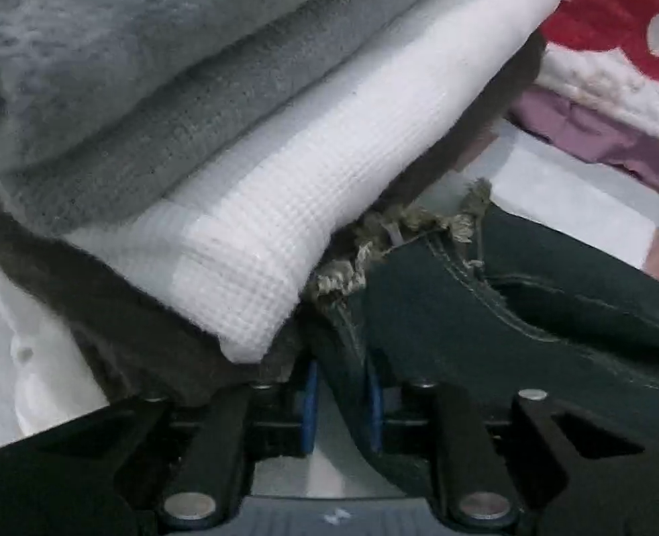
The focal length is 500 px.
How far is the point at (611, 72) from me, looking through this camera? 311 millimeters
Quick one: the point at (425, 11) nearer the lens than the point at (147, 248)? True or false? false
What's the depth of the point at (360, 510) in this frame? 63 millimeters
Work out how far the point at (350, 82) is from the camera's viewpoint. 136 millimeters
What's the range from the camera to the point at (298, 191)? 120 millimeters
